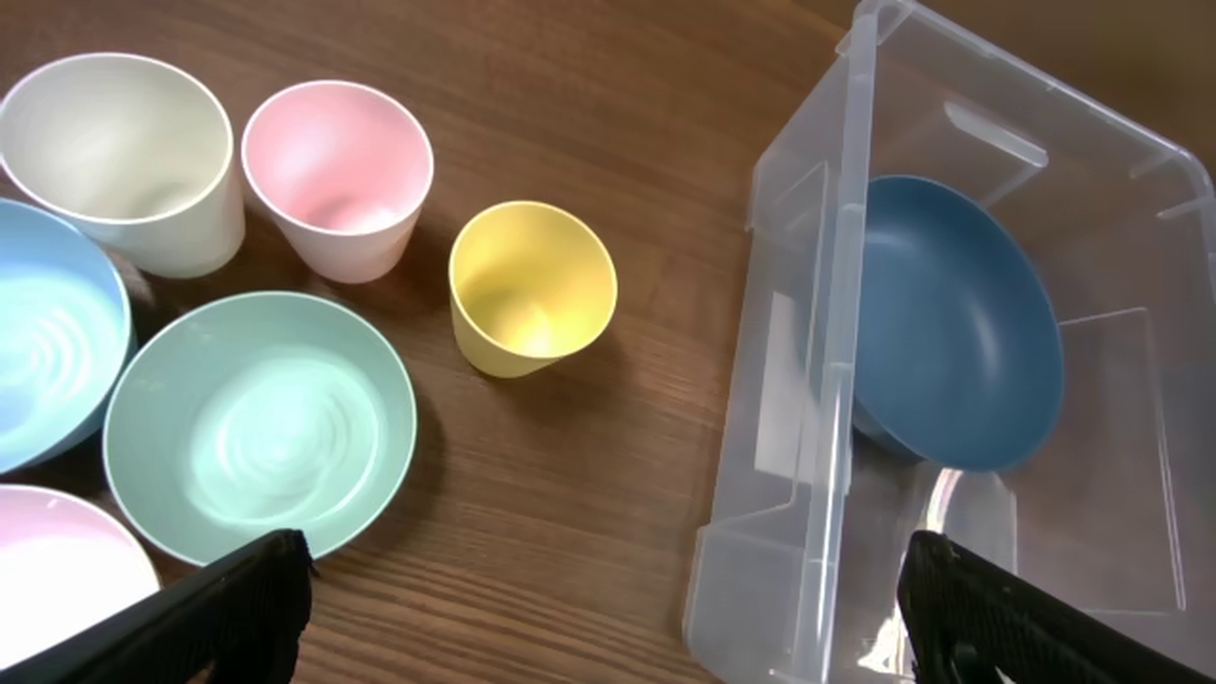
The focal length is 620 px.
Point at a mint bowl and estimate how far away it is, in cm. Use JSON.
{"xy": [257, 428], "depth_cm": 29.7}
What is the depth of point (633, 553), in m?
0.342
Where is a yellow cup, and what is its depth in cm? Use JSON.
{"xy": [532, 285], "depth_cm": 34.9}
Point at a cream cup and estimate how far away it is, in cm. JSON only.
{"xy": [124, 154], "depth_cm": 28.2}
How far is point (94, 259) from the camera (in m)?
0.261
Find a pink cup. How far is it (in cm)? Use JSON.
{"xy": [341, 175], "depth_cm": 32.5}
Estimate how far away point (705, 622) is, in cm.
31.9
